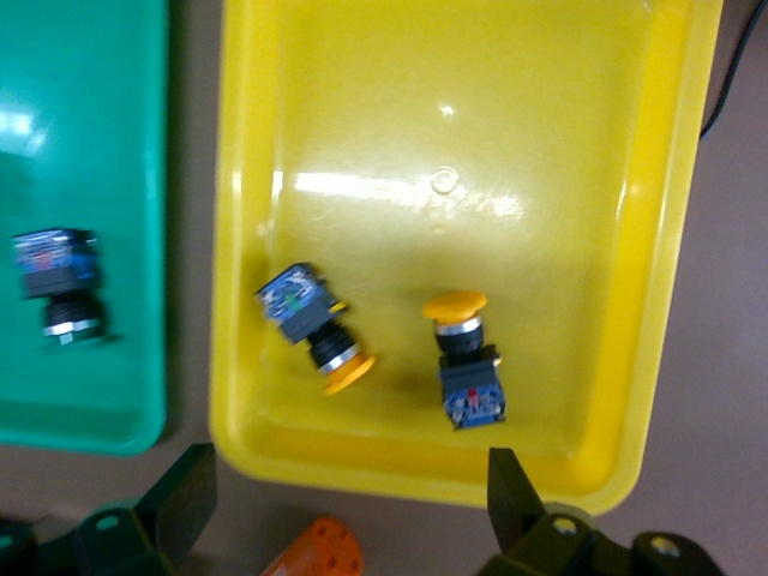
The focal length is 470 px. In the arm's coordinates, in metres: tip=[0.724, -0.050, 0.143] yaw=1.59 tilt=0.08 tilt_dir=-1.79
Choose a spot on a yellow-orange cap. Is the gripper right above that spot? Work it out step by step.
Yellow-orange cap: at (454, 306)
Going straight down, the gripper lands at: (386, 359)
Gap right in the picture ≈ 0.043 m
Gap up in the picture ≈ 0.037 m
Picture right, in the arm's axes = (cos(yaw), sin(yaw)) = (cos(1.59), sin(1.59)) = (-0.019, 1.000)
Picture up, in the arm's axes = (-sin(yaw), cos(yaw)) = (-1.000, -0.019)
Move = gap right × picture right + gap up × picture up = 0.043 × (-0.019, 1.000) + 0.037 × (-1.000, -0.019) = (-0.038, 0.042) m
Target = tip + move = (0.724, -0.050) + (-0.038, 0.042) = (0.686, -0.008) m
Distance to move = √((-0.038)² + 0.042²) = 0.057 m
Lined up (within 0.02 m)? 0.057 ≥ 0.02, so no
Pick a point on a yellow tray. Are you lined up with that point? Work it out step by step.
Yellow tray: at (561, 107)
Going straight down, the gripper lands at: (386, 359)
Gap right in the picture ≈ 0.107 m
Gap up in the picture ≈ 0.155 m
Picture right, in the arm's axes = (cos(yaw), sin(yaw)) = (cos(1.59), sin(1.59)) = (-0.019, 1.000)
Picture up, in the arm's axes = (-sin(yaw), cos(yaw)) = (-1.000, -0.019)
Move = gap right × picture right + gap up × picture up = 0.107 × (-0.019, 1.000) + 0.155 × (-1.000, -0.019) = (-0.157, 0.104) m
Target = tip + move = (0.724, -0.050) + (-0.157, 0.104) = (0.567, 0.054) m
Distance to move = √((-0.157)² + 0.104²) = 0.188 m
Lined up (within 0.02 m)? 0.188 ≥ 0.02, so no
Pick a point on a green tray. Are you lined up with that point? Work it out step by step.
Green tray: at (81, 63)
Going straight down, the gripper lands at: (386, 359)
Gap right in the picture ≈ -0.195 m
Gap up in the picture ≈ 0.195 m
Picture right, in the arm's axes = (cos(yaw), sin(yaw)) = (cos(1.59), sin(1.59)) = (-0.019, 1.000)
Picture up, in the arm's axes = (-sin(yaw), cos(yaw)) = (-1.000, -0.019)
Move = gap right × picture right + gap up × picture up = -0.195 × (-0.019, 1.000) + 0.195 × (-1.000, -0.019) = (-0.191, -0.199) m
Target = tip + move = (0.724, -0.050) + (-0.191, -0.199) = (0.533, -0.249) m
Distance to move = √((-0.191)² + (-0.199)²) = 0.276 m
Lined up (within 0.02 m)? 0.276 ≥ 0.02, so no
